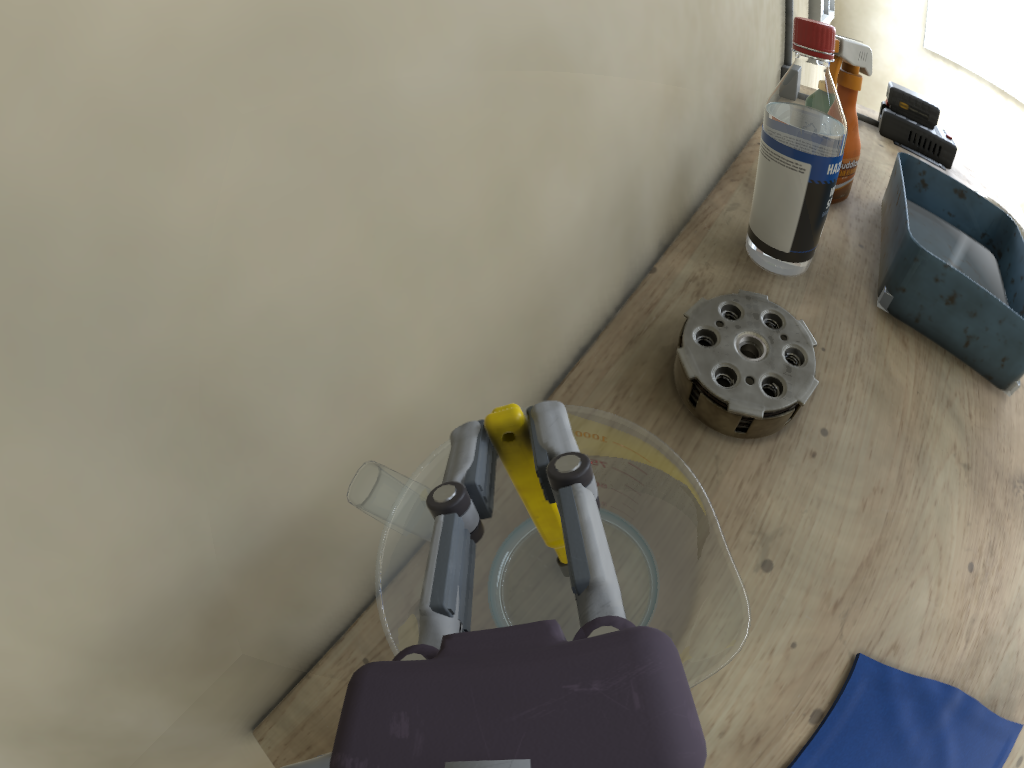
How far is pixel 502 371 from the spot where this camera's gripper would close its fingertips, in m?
0.135

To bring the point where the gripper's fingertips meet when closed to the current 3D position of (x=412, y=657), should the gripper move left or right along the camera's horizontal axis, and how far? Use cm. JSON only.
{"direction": "left", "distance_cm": 1.8}

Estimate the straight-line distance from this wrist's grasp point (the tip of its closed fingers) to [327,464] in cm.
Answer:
10.4

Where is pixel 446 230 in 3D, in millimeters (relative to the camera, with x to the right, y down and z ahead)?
(-30, -69, 170)

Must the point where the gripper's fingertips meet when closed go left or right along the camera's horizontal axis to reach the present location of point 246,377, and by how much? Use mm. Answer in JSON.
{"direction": "left", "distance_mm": 99}

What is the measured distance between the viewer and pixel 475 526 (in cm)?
10.6

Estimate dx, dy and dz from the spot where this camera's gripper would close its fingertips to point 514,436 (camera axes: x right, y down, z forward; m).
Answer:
(0.001, -0.006, 0.007)

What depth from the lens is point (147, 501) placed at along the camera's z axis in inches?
4.15

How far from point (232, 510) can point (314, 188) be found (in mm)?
139

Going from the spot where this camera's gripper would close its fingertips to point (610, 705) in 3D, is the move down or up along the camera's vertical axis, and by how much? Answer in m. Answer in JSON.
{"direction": "down", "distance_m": 0.017}

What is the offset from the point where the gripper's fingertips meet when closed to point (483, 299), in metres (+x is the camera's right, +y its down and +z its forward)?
(-0.015, -0.069, 0.084)

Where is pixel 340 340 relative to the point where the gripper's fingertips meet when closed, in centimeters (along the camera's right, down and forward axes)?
(-7.1, -4.1, 2.7)

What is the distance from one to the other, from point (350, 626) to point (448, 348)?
9.28 inches

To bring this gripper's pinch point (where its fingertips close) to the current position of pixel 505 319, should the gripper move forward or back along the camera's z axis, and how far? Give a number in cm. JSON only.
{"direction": "forward", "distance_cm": 10.7}

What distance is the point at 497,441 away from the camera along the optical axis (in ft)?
0.438

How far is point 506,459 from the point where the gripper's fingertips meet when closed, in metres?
0.014

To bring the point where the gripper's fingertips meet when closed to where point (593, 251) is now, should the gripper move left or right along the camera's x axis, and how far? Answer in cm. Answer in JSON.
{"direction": "right", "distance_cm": 5.9}

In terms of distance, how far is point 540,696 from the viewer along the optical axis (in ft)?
0.137

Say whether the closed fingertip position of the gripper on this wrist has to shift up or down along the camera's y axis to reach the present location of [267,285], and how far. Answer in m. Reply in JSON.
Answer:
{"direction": "up", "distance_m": 0.058}

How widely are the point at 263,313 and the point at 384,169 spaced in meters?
0.070
